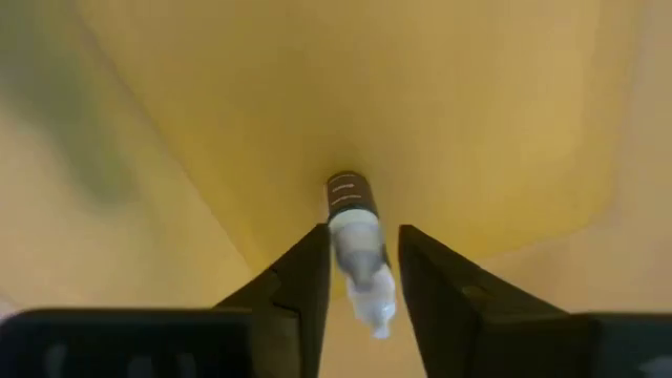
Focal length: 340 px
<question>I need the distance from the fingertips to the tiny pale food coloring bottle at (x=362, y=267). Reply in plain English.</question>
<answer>Straight-line range from the fingertips to the tiny pale food coloring bottle at (x=362, y=267): 1.5 centimetres.</answer>
